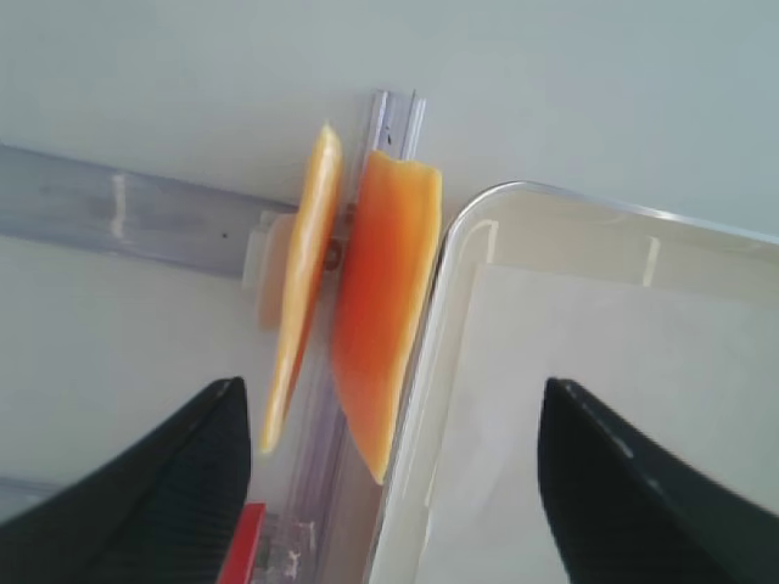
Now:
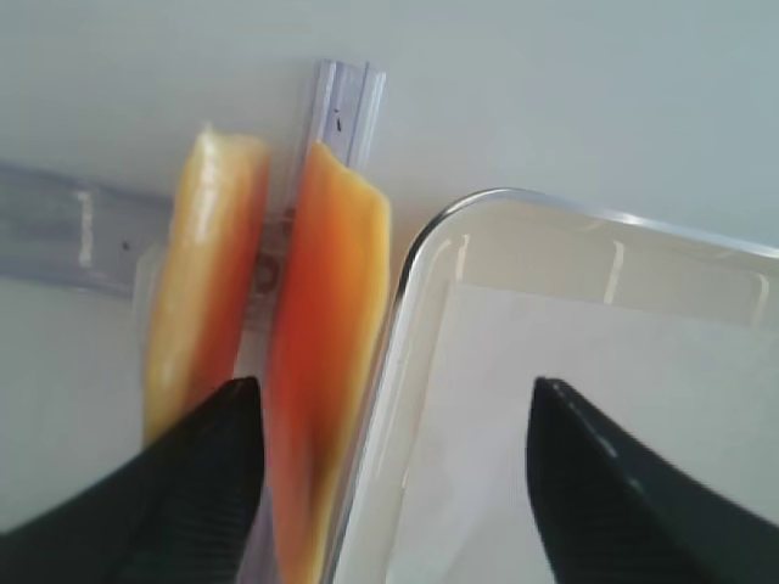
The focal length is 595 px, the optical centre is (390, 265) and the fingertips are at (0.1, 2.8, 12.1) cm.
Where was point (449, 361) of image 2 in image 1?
[478, 330]
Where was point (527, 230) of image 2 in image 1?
[541, 217]
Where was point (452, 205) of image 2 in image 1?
[477, 196]
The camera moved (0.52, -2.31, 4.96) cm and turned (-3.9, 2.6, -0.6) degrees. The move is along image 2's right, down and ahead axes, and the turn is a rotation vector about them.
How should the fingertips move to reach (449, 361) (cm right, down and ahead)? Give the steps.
Match in image 1: (478, 330)
Lens distortion: small
With the camera's turn undone = (478, 330) rotated by (3.9, -2.6, 0.6) degrees = (450, 290)
Disparity in y = 290 − 361 = -71 px
Pixels from centre = 290 − 265 = 25 px
Depth = (focal length × move down − pixels from centre × move ahead) ÷ disparity = (595 × (-2.31) − 25 × 4.96) ÷ (-71) = (-1374.45 − 124) ÷ (-71) = -1498.45 ÷ (-71) = 21.1 cm
Right of the camera = (x − centre x) × depth ÷ focal length = (449 − 390) × 21.1 ÷ 595 = 2.1 cm
Down from the camera = (y − centre y) × depth ÷ focal length = (361 − 265) × 21.1 ÷ 595 = 3.4 cm
Offset = (right, down, depth) − fingertips = (2.1, 3.4, 21.1) − (0.1, 2.8, 12.1) = (2.0, 0.6, 9.0) cm
If I closed now, would that point be between the fingertips? no
